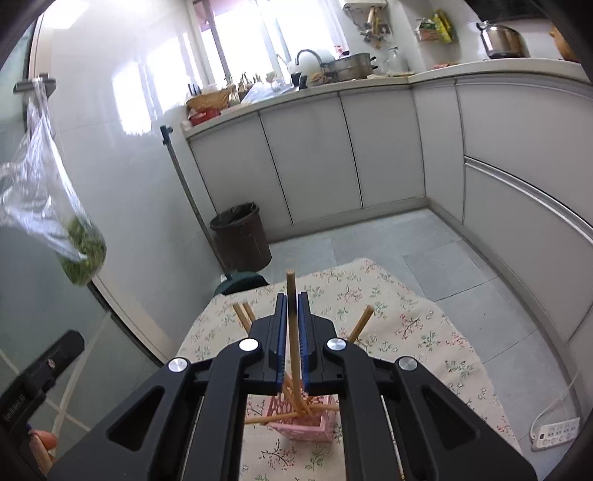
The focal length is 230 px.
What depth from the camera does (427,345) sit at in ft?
1.067

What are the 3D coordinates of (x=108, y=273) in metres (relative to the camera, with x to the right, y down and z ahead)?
(-0.400, 0.062, 0.375)

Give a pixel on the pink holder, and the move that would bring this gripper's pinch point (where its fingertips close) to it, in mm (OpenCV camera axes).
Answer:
(302, 429), offset (10, 171, 65)

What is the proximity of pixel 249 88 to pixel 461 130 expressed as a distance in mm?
1439

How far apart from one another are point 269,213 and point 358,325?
3.628ft

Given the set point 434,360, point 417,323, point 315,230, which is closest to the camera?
point 434,360

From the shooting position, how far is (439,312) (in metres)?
0.372

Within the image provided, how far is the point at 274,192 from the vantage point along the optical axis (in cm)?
120.3

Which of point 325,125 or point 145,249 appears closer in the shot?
point 145,249

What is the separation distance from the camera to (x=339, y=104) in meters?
0.952

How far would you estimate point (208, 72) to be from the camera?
1.367 metres

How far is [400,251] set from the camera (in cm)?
97.9

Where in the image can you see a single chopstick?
(293, 332)

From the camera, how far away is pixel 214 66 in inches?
53.79

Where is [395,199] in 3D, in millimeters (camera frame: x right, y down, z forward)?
(595, -265, 1209)

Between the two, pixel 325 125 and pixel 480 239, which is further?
pixel 325 125

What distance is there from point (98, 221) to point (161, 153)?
481 mm

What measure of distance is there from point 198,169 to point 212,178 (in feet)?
0.325

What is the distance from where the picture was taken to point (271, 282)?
41.84 inches
